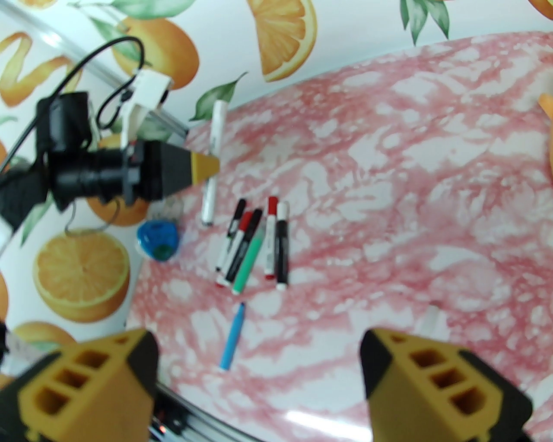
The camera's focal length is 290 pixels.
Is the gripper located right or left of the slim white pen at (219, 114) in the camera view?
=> right
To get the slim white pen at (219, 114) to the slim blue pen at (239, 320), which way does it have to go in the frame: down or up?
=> down
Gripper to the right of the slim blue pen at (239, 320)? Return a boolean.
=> true
